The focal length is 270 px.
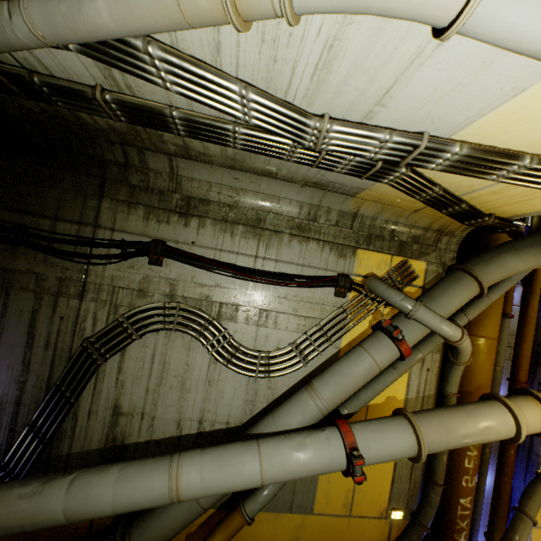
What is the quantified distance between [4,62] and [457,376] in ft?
22.5

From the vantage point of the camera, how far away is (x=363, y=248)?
4633 mm

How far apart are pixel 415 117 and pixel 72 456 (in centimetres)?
599

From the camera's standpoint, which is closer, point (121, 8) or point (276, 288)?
point (121, 8)

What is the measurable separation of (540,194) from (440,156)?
5.61 feet

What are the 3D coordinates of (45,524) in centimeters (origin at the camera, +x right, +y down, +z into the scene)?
(-238, 268, 286)

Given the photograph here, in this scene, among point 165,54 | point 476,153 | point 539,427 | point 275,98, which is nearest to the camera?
point 165,54

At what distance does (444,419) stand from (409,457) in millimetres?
688

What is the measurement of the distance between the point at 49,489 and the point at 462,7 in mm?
5037

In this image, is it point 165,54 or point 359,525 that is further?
point 359,525

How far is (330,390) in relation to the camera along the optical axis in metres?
3.79

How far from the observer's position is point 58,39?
1.61 meters

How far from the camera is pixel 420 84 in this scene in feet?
6.00

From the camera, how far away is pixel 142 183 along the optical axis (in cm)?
414

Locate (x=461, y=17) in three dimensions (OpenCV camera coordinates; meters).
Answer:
(0.76, -1.00, 1.07)

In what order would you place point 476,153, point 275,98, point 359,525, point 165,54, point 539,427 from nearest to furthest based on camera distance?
point 165,54 → point 275,98 → point 476,153 → point 539,427 → point 359,525

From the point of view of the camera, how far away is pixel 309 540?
4.48 metres

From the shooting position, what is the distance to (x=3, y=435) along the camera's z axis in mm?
3881

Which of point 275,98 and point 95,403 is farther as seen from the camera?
point 95,403

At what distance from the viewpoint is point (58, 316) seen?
3.99 m

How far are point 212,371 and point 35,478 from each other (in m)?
2.27

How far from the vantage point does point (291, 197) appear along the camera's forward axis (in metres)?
4.34

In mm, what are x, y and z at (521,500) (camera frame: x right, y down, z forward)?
(4369, 3987, 4699)
